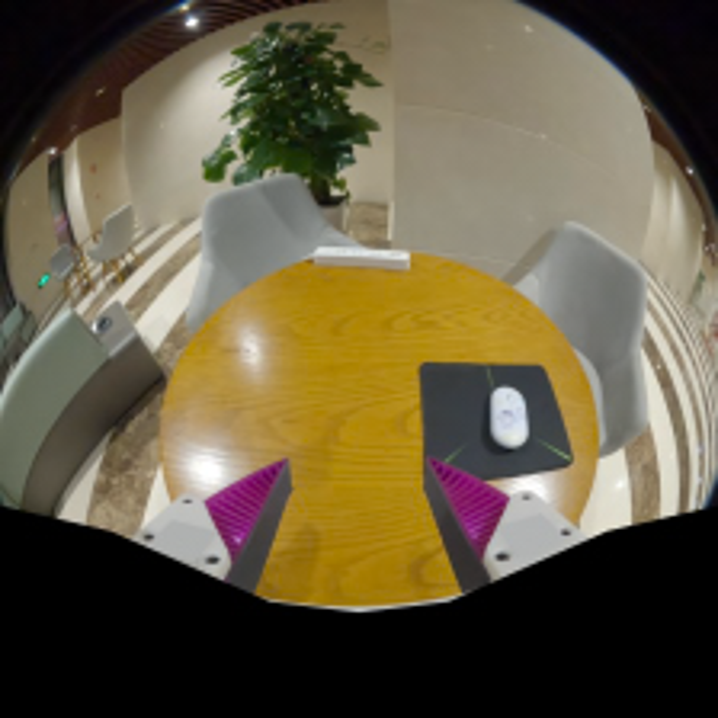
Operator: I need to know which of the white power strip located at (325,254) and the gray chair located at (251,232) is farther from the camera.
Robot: gray chair
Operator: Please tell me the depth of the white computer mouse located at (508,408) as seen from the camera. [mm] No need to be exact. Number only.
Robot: 361
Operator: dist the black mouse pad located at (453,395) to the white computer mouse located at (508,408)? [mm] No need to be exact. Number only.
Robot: 88
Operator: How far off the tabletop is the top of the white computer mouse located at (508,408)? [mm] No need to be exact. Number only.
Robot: 36
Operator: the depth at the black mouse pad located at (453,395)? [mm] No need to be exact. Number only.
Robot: 412
